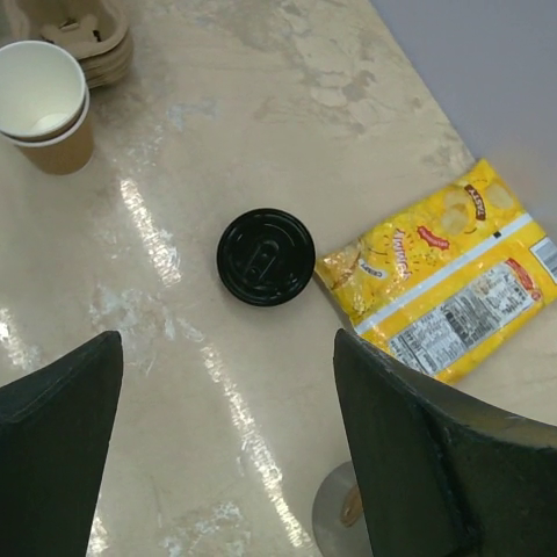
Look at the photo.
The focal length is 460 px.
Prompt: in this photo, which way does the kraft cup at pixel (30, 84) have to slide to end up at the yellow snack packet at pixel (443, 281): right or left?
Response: Right.

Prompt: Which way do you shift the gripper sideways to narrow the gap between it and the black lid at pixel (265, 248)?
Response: Right.

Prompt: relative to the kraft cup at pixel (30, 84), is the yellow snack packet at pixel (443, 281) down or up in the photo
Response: Down.

